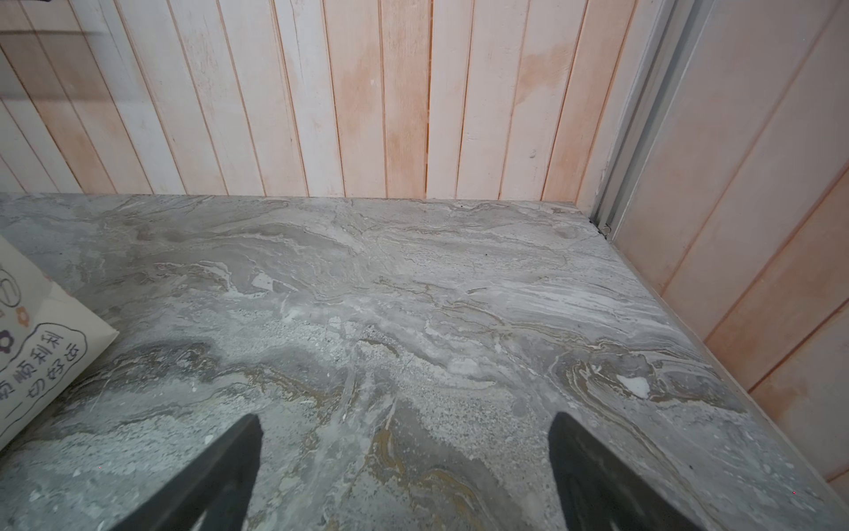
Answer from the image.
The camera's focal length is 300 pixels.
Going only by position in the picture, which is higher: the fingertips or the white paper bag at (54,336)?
The white paper bag at (54,336) is higher in the picture.
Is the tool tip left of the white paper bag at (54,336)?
Nope.
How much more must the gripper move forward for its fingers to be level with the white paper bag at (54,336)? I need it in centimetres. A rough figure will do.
Looking down the gripper's axis, the fingertips are behind the white paper bag at (54,336) by 11 centimetres.
